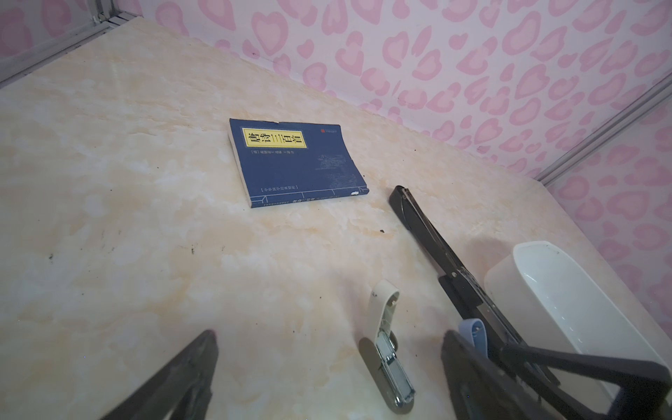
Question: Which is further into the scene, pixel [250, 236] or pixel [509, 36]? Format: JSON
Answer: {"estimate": "pixel [509, 36]"}

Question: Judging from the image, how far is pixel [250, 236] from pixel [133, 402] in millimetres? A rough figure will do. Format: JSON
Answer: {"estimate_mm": 196}

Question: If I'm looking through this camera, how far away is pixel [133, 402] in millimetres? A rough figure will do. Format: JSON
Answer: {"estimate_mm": 62}

